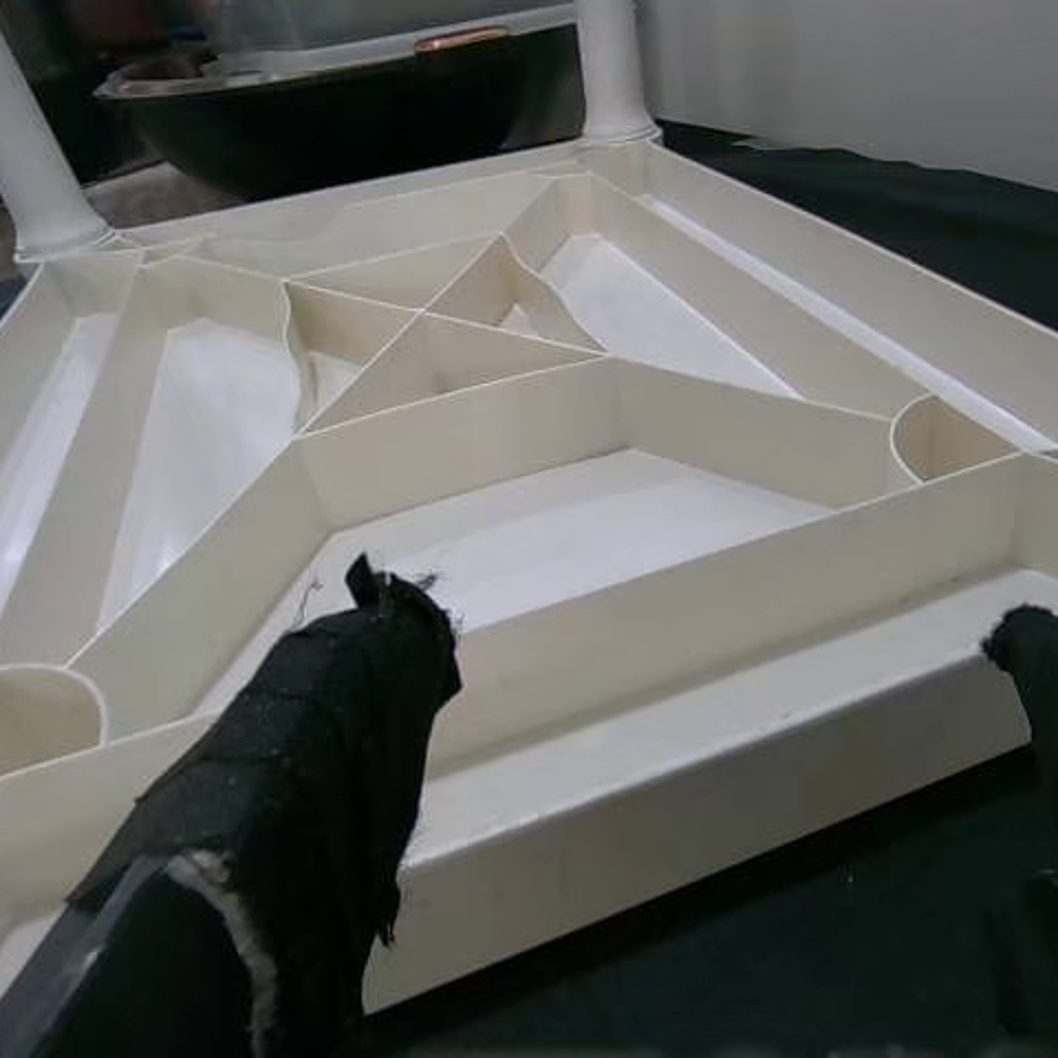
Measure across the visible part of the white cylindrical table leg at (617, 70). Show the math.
True span ~ 3.3 cm
Opposite edges: (584, 72), (641, 69)
Apparent span = sqrt((641 - 584)**2 + (72 - 69)**2) = 57 px
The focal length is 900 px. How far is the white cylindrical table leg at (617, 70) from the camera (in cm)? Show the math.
Depth = focal length * true span / apparent span = 900 * 3.3 / 57 = 52.1 cm
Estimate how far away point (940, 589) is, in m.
0.199
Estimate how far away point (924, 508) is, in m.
0.186
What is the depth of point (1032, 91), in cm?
47.8
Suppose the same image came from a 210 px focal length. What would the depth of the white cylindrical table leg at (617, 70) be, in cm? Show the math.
Depth = focal length * true span / apparent span = 210 * 3.3 / 57 = 12.2 cm
